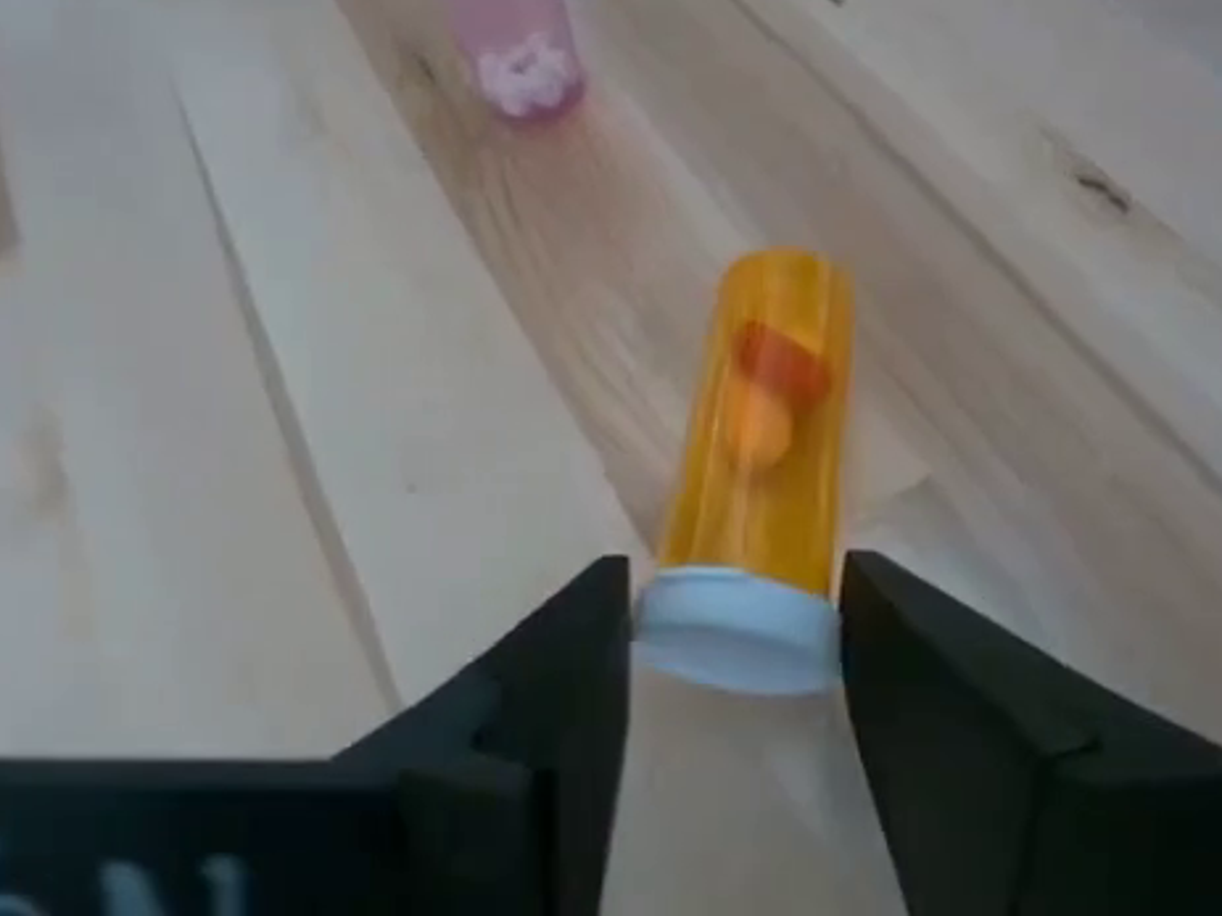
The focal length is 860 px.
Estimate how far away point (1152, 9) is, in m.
0.164
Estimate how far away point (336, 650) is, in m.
0.133
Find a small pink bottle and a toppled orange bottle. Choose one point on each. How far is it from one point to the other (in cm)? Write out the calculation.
Small pink bottle: at (513, 27), depth ≈ 15.8 cm
Toppled orange bottle: at (735, 603), depth ≈ 9.9 cm
Difference across the image ≈ 10.2 cm
Depth difference = 15.8 - 9.9 = 5.9 cm
Straight-line distance = sqrt(difference across the image^2 + depth difference^2) = sqrt(10.2^2 + 5.9^2) = 11.8 cm
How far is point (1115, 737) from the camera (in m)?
0.060
